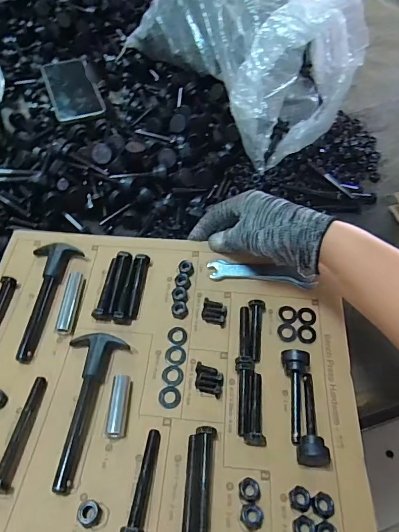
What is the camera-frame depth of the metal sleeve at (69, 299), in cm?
40.5
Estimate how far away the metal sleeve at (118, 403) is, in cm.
34.1
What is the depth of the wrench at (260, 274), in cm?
42.9
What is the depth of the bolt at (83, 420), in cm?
33.8
